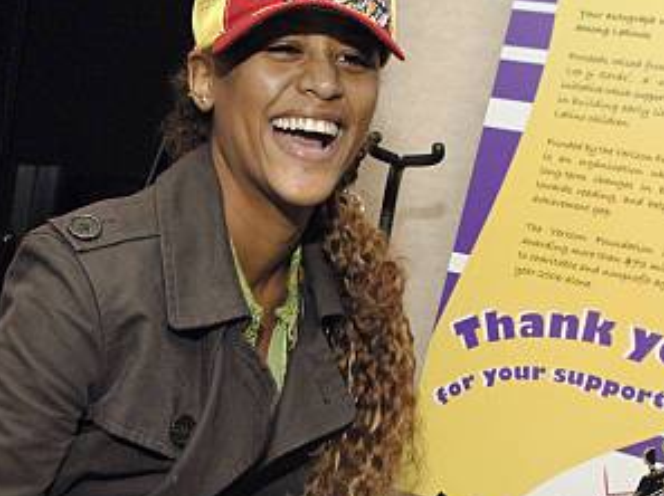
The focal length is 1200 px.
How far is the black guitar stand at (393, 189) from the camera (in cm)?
250.6
